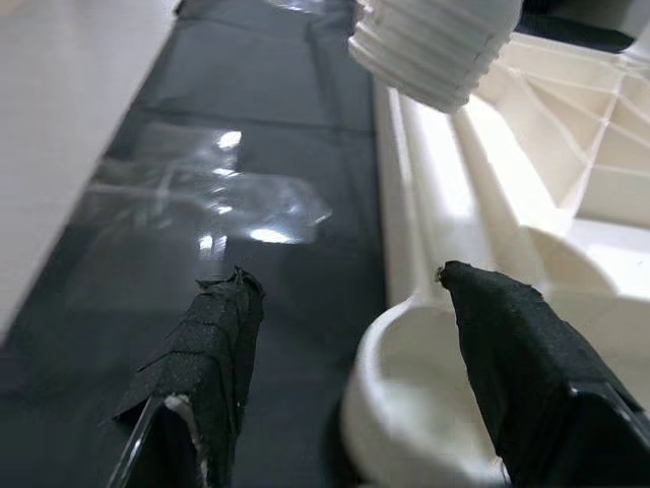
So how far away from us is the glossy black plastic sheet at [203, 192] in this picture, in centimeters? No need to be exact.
~21 cm
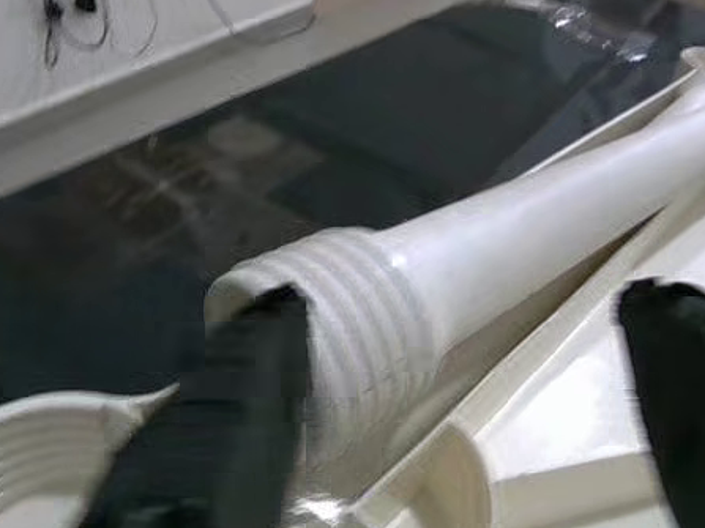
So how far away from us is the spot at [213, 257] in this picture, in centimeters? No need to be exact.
~25 cm
